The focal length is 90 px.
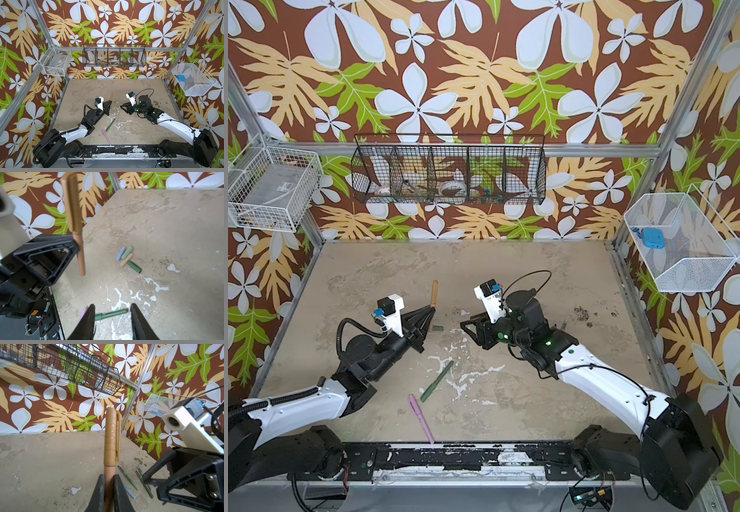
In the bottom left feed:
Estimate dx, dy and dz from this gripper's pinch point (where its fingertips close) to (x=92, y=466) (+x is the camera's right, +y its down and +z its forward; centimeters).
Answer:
(-7.9, 10.3, 30.8)

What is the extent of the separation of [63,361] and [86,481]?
1.557 ft

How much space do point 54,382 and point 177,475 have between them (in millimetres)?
533

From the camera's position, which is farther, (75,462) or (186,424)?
(75,462)

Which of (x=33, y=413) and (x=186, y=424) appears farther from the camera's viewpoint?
(x=33, y=413)

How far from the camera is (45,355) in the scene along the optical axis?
1.201ft

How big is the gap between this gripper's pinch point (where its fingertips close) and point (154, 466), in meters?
0.11

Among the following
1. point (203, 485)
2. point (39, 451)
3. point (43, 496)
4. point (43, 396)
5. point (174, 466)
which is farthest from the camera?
point (43, 396)

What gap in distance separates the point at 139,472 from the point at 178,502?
1.231ft

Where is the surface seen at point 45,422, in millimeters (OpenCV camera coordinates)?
(-349, -28, 484)

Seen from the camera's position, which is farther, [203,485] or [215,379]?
[215,379]

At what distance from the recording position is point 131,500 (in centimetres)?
33.5

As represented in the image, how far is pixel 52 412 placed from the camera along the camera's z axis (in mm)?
484

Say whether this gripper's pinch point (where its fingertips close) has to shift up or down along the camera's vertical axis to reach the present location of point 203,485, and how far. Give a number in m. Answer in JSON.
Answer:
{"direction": "down", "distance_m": 0.021}

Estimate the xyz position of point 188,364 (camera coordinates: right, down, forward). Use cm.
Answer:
(45.5, -35.6, 57.8)

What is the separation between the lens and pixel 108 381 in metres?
0.58

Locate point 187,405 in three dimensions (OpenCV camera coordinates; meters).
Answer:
(0.115, -0.032, 0.147)

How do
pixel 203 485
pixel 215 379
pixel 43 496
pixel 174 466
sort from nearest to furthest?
1. pixel 203 485
2. pixel 174 466
3. pixel 43 496
4. pixel 215 379

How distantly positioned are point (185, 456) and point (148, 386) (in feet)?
2.33

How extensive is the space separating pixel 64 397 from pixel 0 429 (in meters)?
0.29

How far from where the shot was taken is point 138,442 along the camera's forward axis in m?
0.83

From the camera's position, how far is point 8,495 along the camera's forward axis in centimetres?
22.5

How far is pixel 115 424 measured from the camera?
97 mm

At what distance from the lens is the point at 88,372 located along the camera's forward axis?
1.611 feet

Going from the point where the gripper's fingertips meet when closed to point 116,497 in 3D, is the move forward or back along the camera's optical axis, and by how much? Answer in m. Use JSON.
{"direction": "back", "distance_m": 0.026}

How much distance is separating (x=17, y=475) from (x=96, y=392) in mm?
504

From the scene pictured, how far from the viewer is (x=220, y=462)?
122 mm
